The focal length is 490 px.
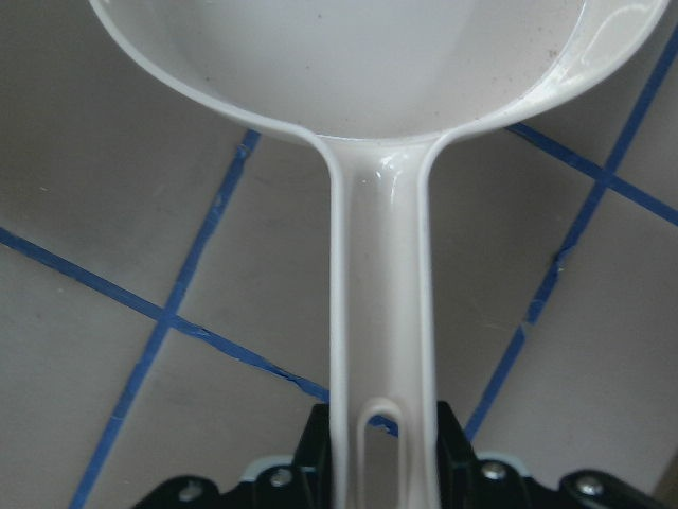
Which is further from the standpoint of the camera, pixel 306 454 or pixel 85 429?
pixel 85 429

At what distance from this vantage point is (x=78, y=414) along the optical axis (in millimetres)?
363

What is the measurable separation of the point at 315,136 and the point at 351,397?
0.08 metres

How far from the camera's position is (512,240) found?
14.01 inches

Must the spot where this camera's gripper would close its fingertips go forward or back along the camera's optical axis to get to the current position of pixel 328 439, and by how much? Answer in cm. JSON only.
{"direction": "back", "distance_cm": 2.4}

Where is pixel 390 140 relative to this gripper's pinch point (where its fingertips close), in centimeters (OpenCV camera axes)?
(0.5, -9.7, 0.7)

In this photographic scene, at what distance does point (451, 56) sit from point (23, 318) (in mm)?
337

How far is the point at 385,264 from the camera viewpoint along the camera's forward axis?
0.521 ft

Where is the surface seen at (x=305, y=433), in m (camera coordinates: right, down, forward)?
(-0.010, 0.049, 0.136)

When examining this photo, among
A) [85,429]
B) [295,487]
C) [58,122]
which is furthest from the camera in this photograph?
[85,429]

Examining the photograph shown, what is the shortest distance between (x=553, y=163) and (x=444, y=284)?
11.6cm

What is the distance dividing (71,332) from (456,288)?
28.1 cm

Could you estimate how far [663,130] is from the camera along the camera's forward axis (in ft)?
1.14

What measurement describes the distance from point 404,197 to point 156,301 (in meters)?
0.25

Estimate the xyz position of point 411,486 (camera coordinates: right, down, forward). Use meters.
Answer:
(0.021, 0.067, 0.142)

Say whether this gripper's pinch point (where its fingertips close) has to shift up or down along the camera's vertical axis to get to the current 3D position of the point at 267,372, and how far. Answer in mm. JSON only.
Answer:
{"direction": "down", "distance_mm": 28}

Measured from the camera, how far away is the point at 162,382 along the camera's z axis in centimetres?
36.2

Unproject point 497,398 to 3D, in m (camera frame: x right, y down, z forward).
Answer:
(0.118, 0.107, 0.370)

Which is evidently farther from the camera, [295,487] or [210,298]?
[210,298]

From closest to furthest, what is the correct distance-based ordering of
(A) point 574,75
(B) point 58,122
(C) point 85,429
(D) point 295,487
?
(D) point 295,487 → (A) point 574,75 → (B) point 58,122 → (C) point 85,429

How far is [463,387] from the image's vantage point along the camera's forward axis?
36.8cm

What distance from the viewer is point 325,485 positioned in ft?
0.41

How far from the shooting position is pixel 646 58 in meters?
0.34

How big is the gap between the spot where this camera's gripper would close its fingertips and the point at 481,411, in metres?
0.24

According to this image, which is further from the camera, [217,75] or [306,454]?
[217,75]

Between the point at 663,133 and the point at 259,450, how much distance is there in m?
0.37

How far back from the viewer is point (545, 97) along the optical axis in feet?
0.60
